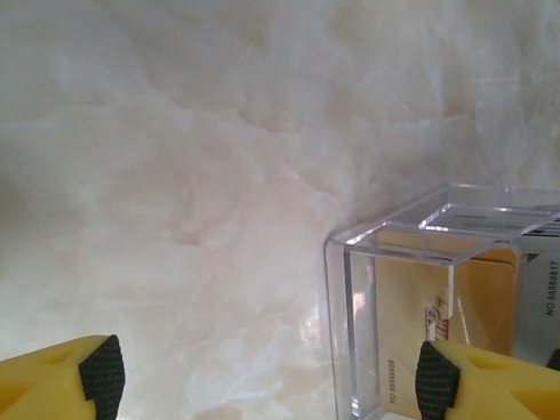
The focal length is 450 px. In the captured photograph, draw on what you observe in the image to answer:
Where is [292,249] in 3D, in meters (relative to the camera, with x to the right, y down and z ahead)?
(0.005, 0.015, 0.174)

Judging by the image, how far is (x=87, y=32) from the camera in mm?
111

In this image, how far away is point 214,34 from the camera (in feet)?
0.441

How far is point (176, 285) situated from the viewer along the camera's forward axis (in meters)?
0.144

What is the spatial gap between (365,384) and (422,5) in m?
0.180

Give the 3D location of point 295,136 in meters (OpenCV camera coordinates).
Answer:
(0.006, -0.027, 0.164)

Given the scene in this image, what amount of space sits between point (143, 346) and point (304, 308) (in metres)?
0.070

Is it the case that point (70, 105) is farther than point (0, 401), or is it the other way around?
point (70, 105)

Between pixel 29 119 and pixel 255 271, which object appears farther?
pixel 255 271

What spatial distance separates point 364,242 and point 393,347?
0.193ft

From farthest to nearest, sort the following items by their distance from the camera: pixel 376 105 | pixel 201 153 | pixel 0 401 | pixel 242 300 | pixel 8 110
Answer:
pixel 376 105
pixel 242 300
pixel 201 153
pixel 8 110
pixel 0 401

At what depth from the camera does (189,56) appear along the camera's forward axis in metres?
0.131

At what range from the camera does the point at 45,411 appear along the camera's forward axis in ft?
0.209

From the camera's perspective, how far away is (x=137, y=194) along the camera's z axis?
0.129 m

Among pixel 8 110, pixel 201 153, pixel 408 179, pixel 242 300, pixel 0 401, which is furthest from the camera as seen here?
pixel 408 179

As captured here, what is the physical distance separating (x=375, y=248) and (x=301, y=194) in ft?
0.127

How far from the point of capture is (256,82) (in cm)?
14.8

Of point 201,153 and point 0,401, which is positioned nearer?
point 0,401

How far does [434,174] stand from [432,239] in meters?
0.058

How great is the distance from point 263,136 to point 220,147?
0.71 inches

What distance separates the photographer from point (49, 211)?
0.375 feet

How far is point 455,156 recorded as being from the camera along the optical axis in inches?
9.44

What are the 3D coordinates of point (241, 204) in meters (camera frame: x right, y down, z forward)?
(-0.013, -0.002, 0.154)
